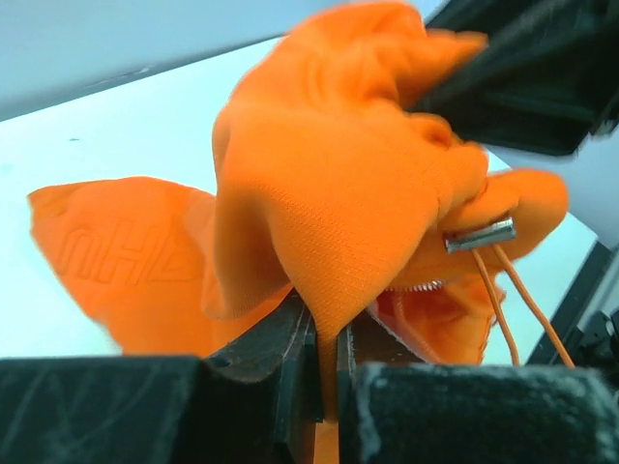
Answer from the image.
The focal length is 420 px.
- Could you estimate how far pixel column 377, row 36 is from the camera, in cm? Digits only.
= 16.2
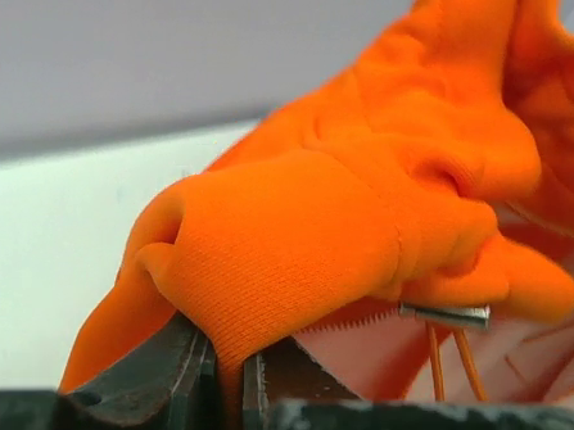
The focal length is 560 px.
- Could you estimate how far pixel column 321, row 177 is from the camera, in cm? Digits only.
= 10.9
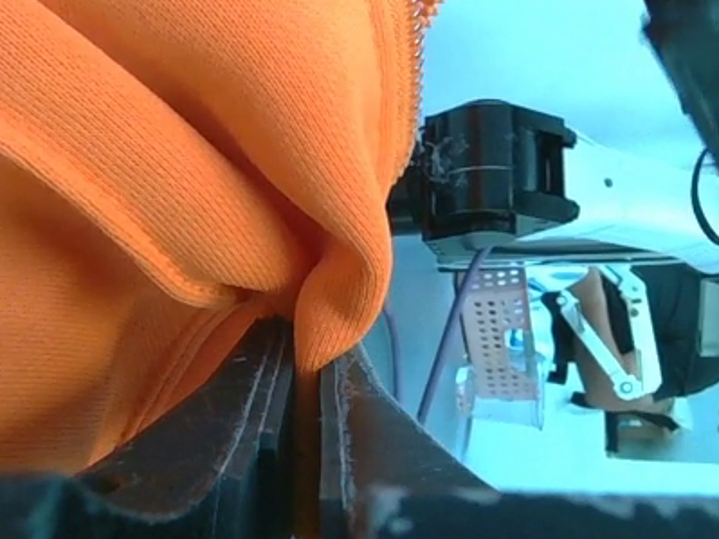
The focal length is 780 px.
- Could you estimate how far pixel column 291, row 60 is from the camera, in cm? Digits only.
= 10.1
